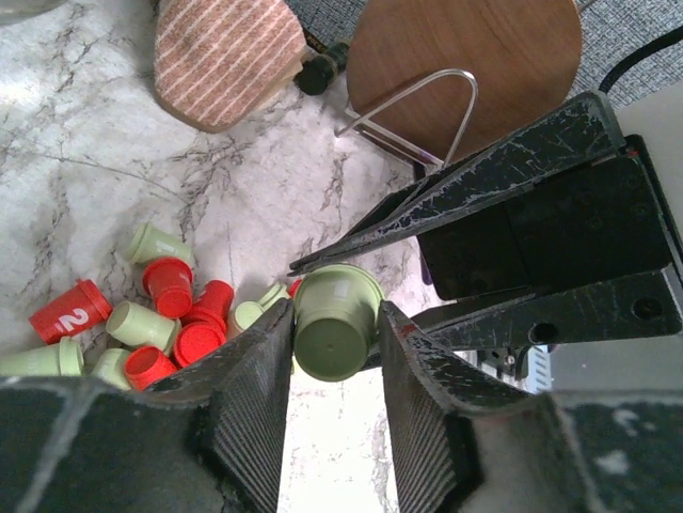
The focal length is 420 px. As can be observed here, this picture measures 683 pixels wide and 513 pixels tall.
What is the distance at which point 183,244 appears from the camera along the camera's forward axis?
338 mm

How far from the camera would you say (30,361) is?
250 millimetres

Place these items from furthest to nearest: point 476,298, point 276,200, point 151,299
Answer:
point 276,200 → point 151,299 → point 476,298

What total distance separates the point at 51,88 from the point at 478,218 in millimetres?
390

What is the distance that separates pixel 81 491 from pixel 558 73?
0.52 metres

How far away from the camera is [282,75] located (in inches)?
17.62

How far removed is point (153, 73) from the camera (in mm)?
430

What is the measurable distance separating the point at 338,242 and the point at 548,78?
1.329 feet

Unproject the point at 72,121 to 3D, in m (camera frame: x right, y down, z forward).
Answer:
(-0.236, -0.120, 0.363)

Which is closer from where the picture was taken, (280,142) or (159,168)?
(159,168)

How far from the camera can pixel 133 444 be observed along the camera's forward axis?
42mm

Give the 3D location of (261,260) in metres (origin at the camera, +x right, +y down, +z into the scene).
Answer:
(-0.074, 0.002, 0.393)

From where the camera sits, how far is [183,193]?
38.4cm

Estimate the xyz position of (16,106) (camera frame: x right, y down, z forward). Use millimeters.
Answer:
(-271, -126, 345)

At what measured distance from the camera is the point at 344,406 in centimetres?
36.7

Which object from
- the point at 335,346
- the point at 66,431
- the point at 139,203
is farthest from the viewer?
the point at 139,203

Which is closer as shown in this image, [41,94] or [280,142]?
[41,94]

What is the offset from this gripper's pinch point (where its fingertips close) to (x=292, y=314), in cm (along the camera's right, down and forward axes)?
(-0.9, 0.0, -1.4)

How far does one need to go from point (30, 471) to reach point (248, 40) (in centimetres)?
45.8

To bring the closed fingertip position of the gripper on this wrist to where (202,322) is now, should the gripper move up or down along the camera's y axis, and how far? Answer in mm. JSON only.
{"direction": "down", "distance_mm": 28}

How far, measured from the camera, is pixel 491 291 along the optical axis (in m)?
0.19

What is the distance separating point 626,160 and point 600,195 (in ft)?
0.05

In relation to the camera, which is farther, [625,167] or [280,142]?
[280,142]

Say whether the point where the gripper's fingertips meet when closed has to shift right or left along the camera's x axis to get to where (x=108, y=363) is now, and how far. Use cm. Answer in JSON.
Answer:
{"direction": "left", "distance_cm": 14.6}

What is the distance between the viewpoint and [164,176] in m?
0.38

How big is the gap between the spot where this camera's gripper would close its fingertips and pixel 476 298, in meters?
0.08

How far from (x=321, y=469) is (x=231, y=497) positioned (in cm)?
29.0
